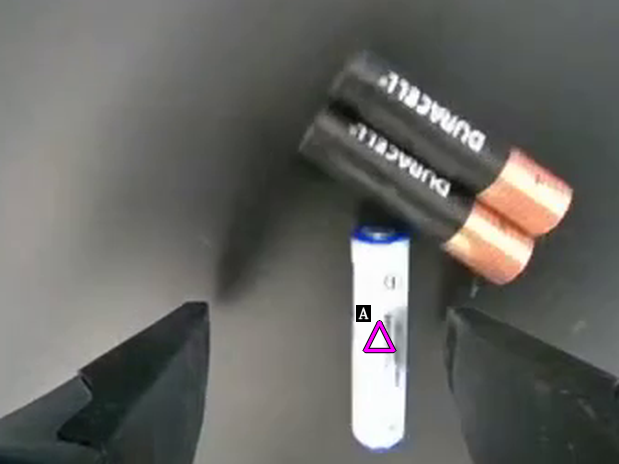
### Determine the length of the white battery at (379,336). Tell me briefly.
Lengthwise, the white battery at (379,336) comes in at around 42 millimetres.

